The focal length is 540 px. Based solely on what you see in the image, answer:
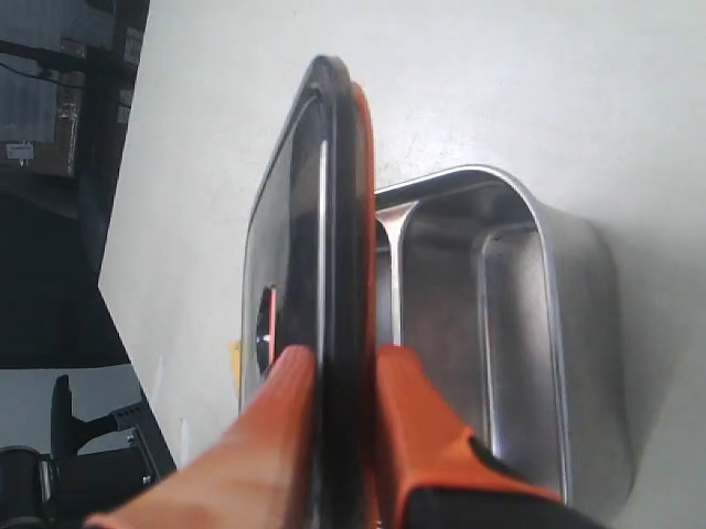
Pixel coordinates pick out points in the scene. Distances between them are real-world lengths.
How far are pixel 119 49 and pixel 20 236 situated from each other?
103.4 centimetres

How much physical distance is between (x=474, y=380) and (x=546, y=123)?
12.4 cm

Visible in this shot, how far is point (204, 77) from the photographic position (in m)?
0.626

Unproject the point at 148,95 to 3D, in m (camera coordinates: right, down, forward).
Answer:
(-0.309, -0.221, 0.833)

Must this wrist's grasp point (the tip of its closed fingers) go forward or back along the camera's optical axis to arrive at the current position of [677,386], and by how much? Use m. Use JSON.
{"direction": "forward", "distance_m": 0.073}

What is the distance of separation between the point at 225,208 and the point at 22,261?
843 mm

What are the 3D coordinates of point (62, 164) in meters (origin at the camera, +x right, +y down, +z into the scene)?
(-0.993, -0.261, 1.884)

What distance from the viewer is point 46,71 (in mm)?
1659

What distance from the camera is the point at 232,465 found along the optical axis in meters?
0.072

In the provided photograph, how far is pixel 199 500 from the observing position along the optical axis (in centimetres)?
6.3

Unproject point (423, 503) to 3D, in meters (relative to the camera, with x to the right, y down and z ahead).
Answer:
(0.008, 0.031, 0.064)

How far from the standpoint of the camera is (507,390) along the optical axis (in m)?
0.249

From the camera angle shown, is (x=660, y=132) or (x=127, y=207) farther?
(x=127, y=207)

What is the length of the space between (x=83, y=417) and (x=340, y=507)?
1615mm

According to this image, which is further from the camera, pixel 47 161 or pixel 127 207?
pixel 47 161

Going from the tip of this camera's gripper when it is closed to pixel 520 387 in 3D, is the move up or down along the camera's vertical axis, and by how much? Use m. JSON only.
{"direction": "down", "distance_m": 0.034}

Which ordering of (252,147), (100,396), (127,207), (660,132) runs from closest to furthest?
(660,132) < (252,147) < (127,207) < (100,396)

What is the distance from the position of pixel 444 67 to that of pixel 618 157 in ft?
0.391

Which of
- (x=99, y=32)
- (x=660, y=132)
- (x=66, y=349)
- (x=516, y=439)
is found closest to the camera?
(x=660, y=132)

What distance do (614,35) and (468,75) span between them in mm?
79

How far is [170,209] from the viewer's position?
695 millimetres

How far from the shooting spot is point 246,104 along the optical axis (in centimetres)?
52.2

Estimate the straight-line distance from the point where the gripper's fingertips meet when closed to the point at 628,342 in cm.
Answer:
13.8

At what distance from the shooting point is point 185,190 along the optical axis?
0.648 metres

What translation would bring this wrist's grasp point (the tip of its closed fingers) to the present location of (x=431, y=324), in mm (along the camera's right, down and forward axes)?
(38, 7, 133)

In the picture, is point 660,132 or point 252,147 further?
point 252,147

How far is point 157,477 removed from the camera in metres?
0.572
